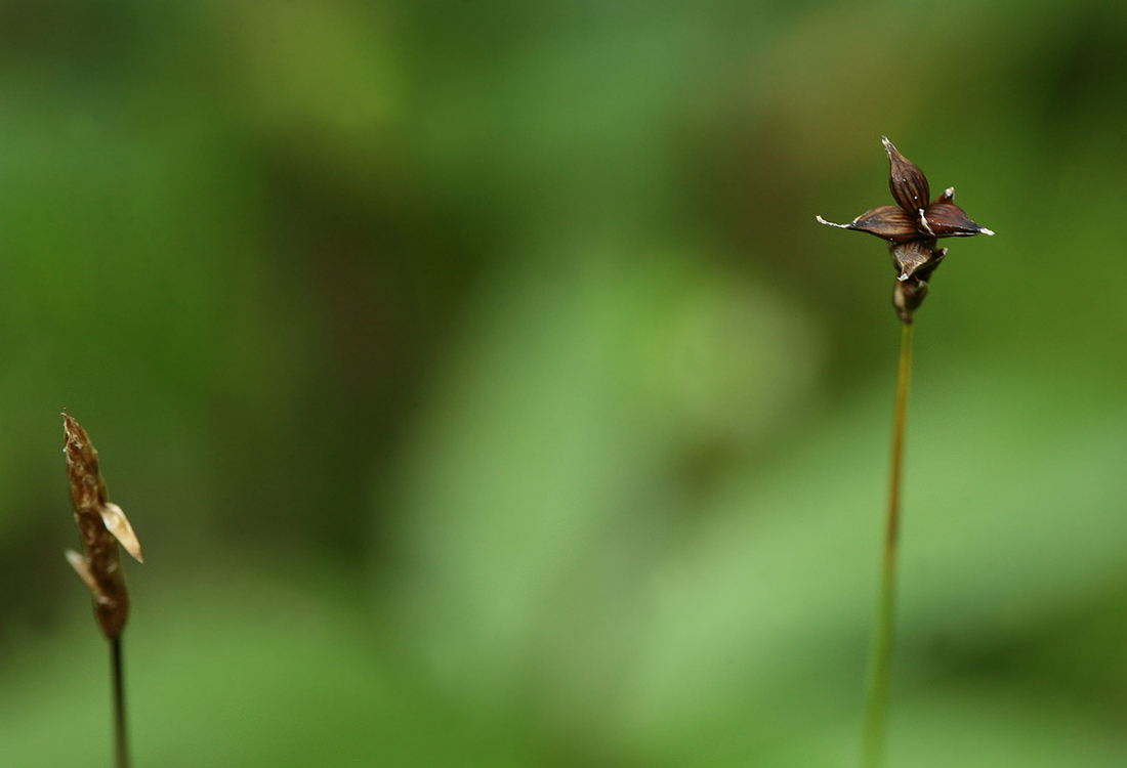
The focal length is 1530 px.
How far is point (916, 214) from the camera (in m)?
0.067
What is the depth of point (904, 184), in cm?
6.7
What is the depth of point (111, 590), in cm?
6.7
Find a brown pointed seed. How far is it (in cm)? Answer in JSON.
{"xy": [97, 530], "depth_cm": 6.4}
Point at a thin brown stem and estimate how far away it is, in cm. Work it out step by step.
Location: (888, 580)
Edge pixels: (871, 766), (909, 324)
Size in the image = √((909 - 871)² + (766 - 324)²) = 444 px
Physical size ≈ 2.4 cm
Distance from the camera = focal length · physical size / size in the image = 1530 · 2.4 / 444 = 8.3 cm
